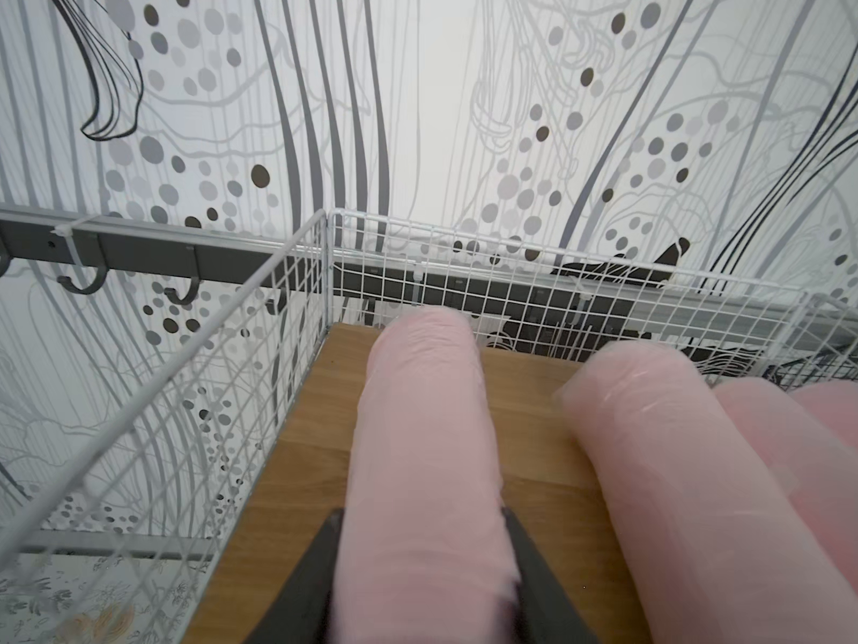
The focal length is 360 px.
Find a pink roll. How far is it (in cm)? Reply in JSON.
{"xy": [731, 566], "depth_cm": 9.7}
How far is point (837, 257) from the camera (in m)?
0.33
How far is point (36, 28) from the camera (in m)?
0.24
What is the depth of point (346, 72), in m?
0.26
